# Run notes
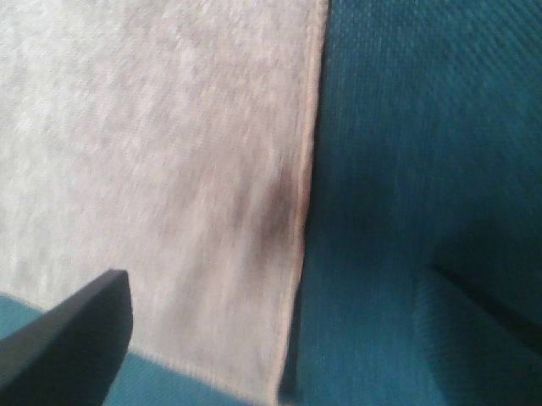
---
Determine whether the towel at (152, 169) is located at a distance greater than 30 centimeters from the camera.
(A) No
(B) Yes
A
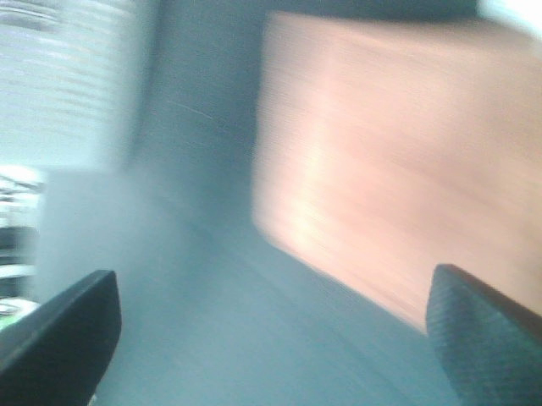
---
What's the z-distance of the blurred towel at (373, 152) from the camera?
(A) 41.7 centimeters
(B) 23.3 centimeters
B
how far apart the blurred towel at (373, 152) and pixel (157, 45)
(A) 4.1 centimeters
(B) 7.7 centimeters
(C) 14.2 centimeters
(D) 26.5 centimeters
D
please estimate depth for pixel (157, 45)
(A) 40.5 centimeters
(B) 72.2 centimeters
A
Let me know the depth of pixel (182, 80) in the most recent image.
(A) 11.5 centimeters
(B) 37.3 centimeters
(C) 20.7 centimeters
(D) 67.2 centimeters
B
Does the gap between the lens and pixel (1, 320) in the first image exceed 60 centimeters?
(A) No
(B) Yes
A
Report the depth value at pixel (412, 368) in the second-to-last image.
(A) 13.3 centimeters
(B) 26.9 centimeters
A
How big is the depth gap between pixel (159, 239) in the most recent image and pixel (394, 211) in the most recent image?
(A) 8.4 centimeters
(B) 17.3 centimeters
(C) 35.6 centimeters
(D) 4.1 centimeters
B
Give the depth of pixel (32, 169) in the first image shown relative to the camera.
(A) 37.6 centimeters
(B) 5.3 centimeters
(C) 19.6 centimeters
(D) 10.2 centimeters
C
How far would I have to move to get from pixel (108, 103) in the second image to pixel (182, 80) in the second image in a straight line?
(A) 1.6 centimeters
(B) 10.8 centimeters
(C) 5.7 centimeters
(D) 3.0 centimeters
B
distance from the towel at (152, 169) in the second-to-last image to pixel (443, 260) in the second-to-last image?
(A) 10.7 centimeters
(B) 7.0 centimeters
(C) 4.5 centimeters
A
